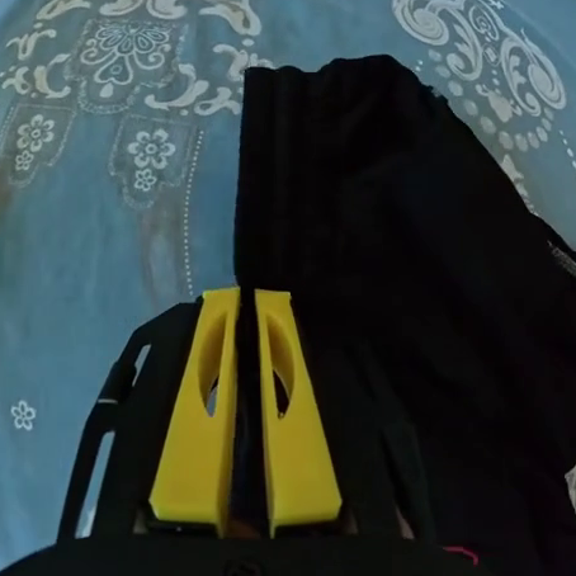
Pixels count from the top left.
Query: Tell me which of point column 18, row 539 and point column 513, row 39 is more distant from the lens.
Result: Point column 513, row 39 is more distant.
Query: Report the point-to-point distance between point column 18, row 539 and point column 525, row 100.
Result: About 0.639m, straight-line.
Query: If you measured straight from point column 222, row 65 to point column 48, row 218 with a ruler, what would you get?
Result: Close to 0.190m.
